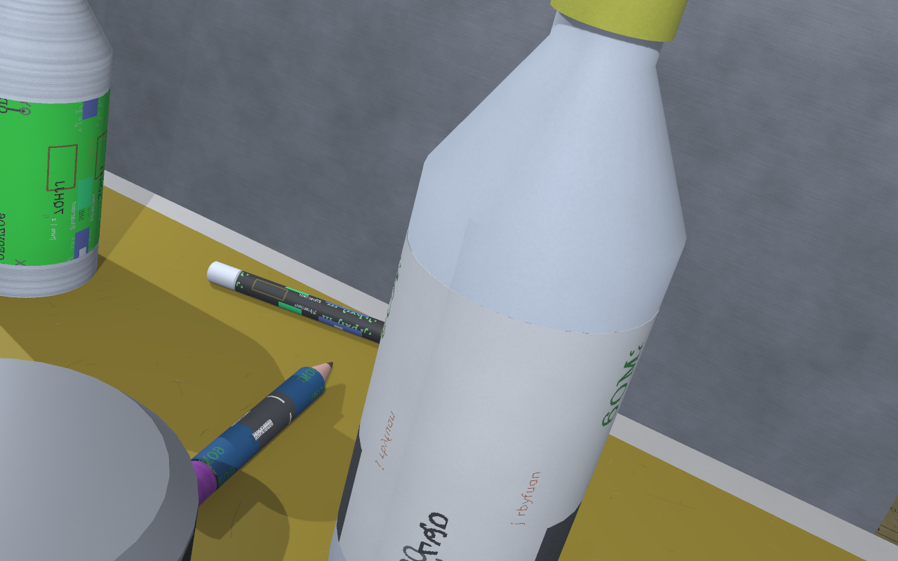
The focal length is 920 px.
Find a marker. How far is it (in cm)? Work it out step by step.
Location: (257, 428)
Opposite edges: (246, 413), (270, 439)
Span in the image = √((270 − 246)² + (439 − 413)²) = 35 px
True span ≈ 1.2 cm
Depth = focal length × true span ÷ span in the image = 920 × 1.2 ÷ 35 = 31.5 cm
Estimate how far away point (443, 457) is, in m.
0.236
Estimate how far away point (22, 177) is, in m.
0.348
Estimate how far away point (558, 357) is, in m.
0.219
